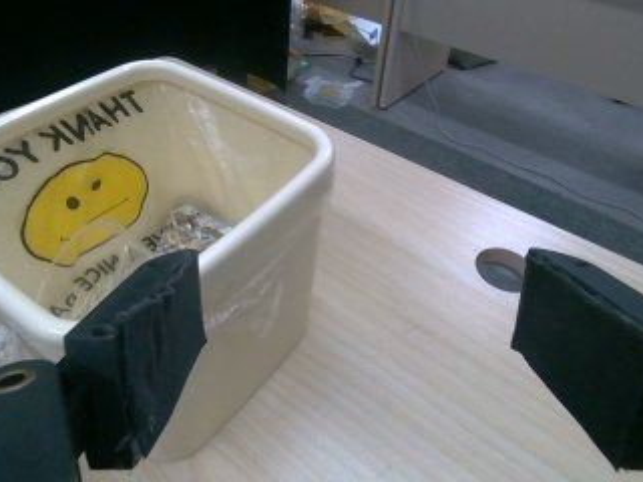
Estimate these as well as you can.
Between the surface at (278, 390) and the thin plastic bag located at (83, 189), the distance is one hundred seventy-eight millimetres.
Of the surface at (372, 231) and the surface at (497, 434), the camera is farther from the surface at (372, 231).
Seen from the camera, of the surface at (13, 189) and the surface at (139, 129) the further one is the surface at (139, 129).
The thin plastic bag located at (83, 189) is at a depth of two hundred seventy-three millimetres.
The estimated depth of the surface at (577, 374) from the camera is seventy-eight millimetres.
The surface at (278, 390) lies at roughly two hundred eighty-three millimetres from the camera.
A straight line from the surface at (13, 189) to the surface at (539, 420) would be three hundred forty-three millimetres long.
